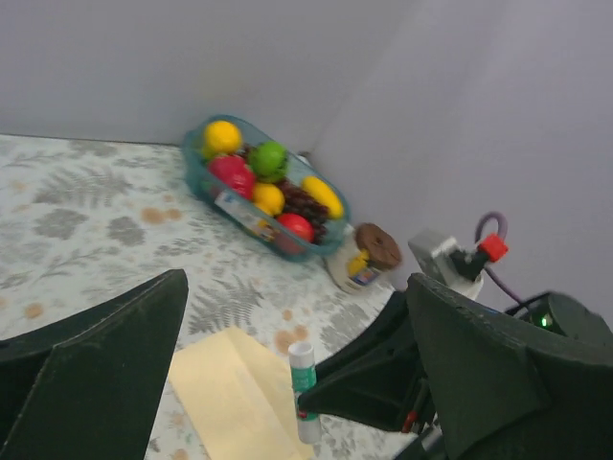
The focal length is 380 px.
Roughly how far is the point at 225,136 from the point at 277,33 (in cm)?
22.4

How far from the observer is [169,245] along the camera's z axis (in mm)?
618

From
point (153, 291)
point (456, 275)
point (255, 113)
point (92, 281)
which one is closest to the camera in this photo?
point (153, 291)

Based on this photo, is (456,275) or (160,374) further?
(456,275)

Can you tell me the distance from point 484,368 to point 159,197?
659mm

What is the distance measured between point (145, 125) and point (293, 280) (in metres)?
0.425

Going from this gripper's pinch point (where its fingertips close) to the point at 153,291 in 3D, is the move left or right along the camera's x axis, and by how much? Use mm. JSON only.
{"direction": "left", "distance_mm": 44}

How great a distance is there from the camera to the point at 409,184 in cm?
90.0

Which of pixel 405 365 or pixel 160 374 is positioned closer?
pixel 160 374

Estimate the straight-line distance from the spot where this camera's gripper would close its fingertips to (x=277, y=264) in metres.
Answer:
0.580

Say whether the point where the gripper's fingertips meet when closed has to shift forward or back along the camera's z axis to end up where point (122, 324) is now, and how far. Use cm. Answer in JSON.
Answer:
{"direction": "back", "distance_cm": 5.4}

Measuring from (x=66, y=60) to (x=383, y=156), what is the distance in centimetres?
68.7

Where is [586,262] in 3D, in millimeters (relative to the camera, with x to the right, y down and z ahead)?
(512, 51, 661)

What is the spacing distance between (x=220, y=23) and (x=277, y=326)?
0.535 metres

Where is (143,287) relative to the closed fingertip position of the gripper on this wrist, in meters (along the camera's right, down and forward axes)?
(-0.049, -0.001, -0.029)

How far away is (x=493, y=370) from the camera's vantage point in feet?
0.271

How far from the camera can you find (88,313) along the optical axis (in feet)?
0.315

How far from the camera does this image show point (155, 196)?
2.188ft

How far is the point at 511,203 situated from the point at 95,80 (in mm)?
799

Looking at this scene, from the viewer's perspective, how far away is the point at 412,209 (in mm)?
899

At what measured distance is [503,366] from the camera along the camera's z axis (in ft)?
0.259

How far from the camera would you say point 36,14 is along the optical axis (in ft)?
1.683

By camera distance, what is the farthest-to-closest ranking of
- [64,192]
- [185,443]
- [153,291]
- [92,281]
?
[64,192] > [92,281] > [185,443] > [153,291]

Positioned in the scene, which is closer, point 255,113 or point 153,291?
point 153,291

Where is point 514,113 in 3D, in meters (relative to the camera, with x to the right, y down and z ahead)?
(0.423, -0.235, 0.728)

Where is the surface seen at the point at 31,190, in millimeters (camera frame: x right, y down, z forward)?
(-394, -64, 546)

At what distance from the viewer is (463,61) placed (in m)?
0.792
